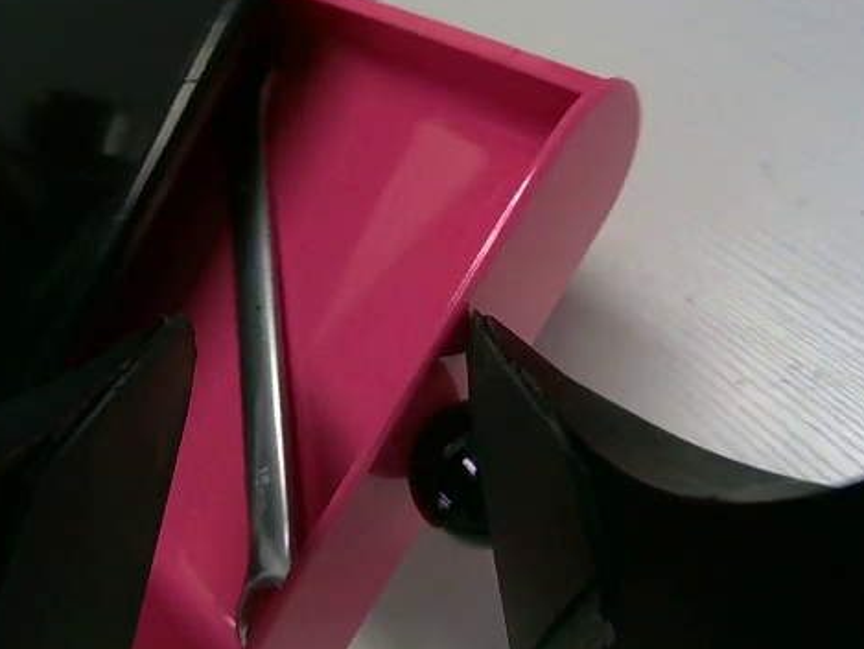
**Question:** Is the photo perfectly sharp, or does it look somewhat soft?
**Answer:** It looks somewhat soft and grainy rather than perfectly sharp.

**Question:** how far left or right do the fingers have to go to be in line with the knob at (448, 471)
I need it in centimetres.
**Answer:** right 2.5

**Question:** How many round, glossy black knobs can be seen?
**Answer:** There is one round, glossy black knob in view.

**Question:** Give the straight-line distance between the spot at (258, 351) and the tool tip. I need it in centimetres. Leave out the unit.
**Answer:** 3.9

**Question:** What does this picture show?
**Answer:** A close view of an open pink drawer with a shiny black knob on its front and a slim metal object inside, with dark gripper fingers in the foreground and a pale surface below.

